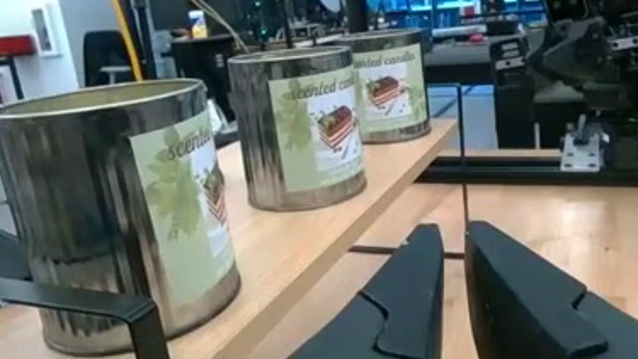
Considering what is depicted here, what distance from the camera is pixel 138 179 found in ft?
0.631

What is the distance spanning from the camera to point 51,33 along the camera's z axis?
15.921 feet

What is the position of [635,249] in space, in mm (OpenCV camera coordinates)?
(315, 71, 516)

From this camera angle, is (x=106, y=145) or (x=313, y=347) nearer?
(x=313, y=347)

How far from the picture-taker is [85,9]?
4947 millimetres

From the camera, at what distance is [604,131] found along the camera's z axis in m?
0.690

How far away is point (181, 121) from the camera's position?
0.200 metres

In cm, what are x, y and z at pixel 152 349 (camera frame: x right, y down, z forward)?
(-4.7, 4.9, 17.0)

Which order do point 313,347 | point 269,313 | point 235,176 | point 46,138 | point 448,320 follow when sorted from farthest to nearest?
point 448,320, point 235,176, point 269,313, point 46,138, point 313,347

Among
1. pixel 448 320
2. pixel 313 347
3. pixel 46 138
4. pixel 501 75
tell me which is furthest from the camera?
pixel 501 75

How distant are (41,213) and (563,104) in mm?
984

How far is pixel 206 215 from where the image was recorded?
0.215 meters

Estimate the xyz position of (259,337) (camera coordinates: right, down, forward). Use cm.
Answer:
(-2.2, 6.1, 22.4)

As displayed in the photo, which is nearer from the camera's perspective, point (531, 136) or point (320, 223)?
point (320, 223)

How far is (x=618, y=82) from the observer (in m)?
0.635

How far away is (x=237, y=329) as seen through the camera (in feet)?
0.703

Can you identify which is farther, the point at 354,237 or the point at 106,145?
the point at 354,237

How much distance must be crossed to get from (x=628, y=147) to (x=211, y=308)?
2.091 feet

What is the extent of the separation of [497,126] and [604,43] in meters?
0.555

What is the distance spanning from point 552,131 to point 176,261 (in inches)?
38.37

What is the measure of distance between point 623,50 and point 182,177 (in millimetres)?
495

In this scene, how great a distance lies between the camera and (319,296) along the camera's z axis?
0.534 metres

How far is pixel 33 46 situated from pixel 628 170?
516.4cm
